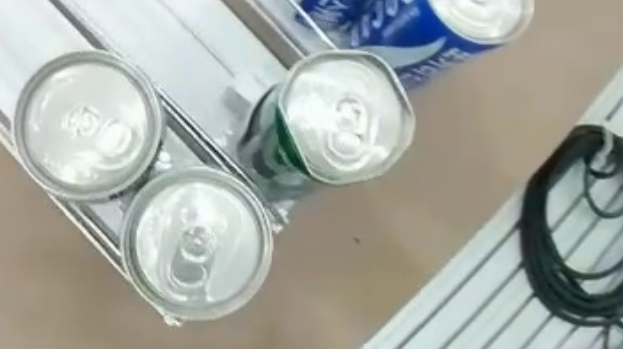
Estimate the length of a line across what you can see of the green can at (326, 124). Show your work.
True span ≈ 5.0 cm
Edges: (283, 81), (377, 175)
Span in pixels = √((377 − 283)² + (175 − 81)²) = 133 px
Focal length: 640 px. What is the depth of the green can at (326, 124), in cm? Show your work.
Distance from the camera = focal length × true span ÷ span in pixels = 640 × 5.0 ÷ 133 = 24.1 cm
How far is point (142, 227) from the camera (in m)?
0.224
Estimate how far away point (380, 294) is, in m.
0.386
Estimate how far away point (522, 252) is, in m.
0.542
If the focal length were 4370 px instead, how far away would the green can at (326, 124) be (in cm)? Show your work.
Distance from the camera = focal length × true span ÷ span in pixels = 4370 × 5.0 ÷ 133 = 164.3 cm
